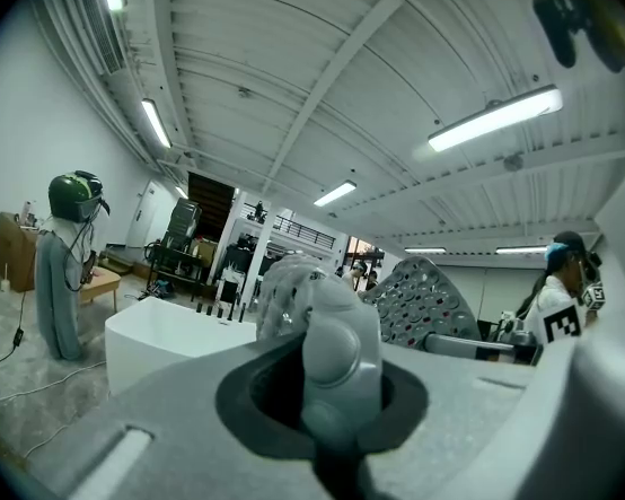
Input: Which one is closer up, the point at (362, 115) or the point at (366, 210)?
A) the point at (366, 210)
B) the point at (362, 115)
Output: B)
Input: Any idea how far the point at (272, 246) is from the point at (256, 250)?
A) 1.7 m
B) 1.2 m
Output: B)
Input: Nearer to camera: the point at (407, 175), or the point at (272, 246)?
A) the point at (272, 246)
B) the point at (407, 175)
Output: B)
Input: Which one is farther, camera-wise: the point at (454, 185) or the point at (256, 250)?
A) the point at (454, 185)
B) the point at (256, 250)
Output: B)
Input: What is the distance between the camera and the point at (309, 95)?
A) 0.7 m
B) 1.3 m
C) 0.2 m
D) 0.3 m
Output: B)
